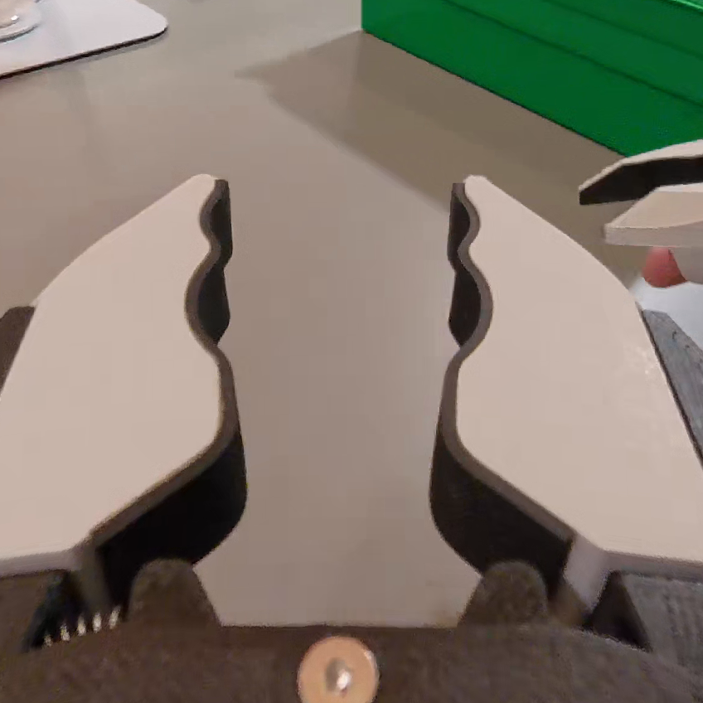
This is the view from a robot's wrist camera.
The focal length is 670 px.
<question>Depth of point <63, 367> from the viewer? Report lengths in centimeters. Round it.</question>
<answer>8 cm.</answer>
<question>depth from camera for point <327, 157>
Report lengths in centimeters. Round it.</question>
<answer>37 cm.</answer>
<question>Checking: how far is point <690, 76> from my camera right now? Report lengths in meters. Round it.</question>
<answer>0.35 m.</answer>
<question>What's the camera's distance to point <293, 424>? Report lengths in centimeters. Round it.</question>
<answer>25 cm.</answer>
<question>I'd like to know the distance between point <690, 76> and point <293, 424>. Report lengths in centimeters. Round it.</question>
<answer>29 cm.</answer>
